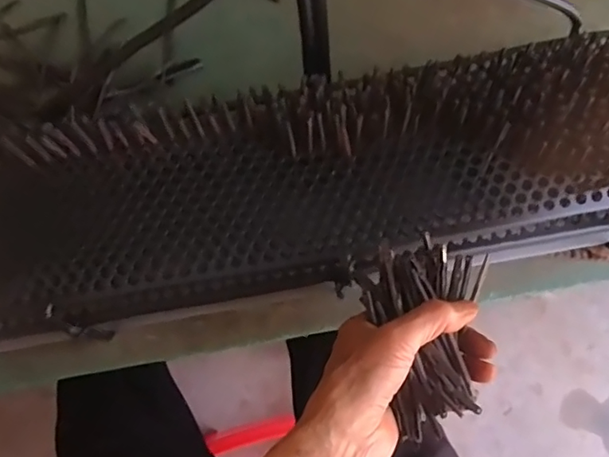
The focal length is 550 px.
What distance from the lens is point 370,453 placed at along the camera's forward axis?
0.298m

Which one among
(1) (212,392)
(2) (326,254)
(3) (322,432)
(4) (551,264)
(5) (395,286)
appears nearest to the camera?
(3) (322,432)

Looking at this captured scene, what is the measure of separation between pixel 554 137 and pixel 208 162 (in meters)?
0.250

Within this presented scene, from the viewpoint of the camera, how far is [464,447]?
3.412 feet

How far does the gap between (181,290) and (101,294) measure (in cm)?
5.7

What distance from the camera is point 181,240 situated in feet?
1.309

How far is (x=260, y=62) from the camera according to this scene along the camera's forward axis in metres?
0.572

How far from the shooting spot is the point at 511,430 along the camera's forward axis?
1028mm

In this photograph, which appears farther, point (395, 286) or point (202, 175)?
point (202, 175)

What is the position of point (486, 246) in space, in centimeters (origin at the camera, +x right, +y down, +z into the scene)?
(14.3, 1.5, 42.8)

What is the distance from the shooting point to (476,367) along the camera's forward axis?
1.108ft

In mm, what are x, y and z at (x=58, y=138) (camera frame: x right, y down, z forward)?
(-174, -62, 408)

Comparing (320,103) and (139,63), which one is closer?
(320,103)

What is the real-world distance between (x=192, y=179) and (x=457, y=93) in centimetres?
20.3

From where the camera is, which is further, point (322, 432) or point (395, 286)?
point (395, 286)

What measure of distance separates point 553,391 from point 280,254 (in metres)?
0.862

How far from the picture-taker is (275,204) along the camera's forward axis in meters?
0.407

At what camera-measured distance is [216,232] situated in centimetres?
39.7

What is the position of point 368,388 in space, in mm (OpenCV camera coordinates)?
(36, 89, 299)

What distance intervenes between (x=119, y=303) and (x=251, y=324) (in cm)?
11.1

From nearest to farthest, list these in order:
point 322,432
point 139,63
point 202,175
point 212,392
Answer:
point 322,432, point 202,175, point 139,63, point 212,392

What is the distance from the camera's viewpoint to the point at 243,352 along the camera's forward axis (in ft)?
3.453

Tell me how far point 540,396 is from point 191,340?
820 mm
